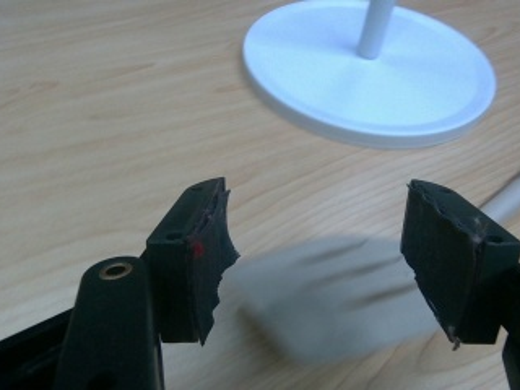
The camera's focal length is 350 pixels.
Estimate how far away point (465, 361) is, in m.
0.16
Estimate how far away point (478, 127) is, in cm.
26.0
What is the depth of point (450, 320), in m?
0.08
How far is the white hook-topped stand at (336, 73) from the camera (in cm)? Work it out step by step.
Real size ≈ 19.9 cm
Opposite edges: (249, 73), (493, 73)
Size in the image = 493 − 249 = 244 px
Distance from the camera = focal length × real size ÷ size in the image = 350 × 19.9 ÷ 244 = 28.5 cm
